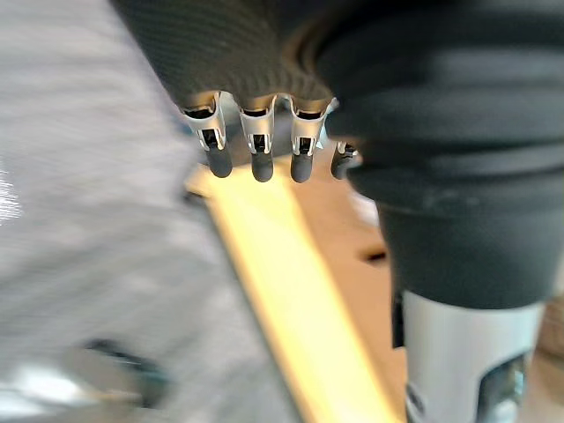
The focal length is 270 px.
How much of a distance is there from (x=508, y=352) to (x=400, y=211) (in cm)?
3.2

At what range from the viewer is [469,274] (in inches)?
1.90

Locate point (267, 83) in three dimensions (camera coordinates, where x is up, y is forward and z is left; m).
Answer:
(0.043, 0.085, 0.007)

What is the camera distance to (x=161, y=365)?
19.28 inches

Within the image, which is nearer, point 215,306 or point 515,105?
point 515,105

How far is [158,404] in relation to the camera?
0.469 m

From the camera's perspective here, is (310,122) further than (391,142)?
Yes

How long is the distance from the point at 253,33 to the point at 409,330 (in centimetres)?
7.7

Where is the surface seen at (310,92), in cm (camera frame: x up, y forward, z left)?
(4.3, 9.0, -0.8)

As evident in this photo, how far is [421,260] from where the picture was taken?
0.053 meters

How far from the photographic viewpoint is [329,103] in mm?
104

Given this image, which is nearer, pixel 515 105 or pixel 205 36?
pixel 515 105

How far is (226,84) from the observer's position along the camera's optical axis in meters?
0.087

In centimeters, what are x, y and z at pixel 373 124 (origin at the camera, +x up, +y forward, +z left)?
(1.9, 5.2, -1.7)

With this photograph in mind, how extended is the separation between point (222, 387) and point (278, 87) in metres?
0.605

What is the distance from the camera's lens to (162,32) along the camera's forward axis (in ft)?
0.215

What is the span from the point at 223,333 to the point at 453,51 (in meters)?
0.612

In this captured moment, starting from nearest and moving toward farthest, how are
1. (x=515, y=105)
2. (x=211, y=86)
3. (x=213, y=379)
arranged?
1. (x=515, y=105)
2. (x=211, y=86)
3. (x=213, y=379)

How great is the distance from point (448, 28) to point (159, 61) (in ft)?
0.247

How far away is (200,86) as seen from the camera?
0.298 ft

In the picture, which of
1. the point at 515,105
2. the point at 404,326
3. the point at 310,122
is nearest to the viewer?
the point at 515,105

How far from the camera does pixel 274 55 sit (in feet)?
0.226

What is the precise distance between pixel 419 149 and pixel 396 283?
0.101 feet
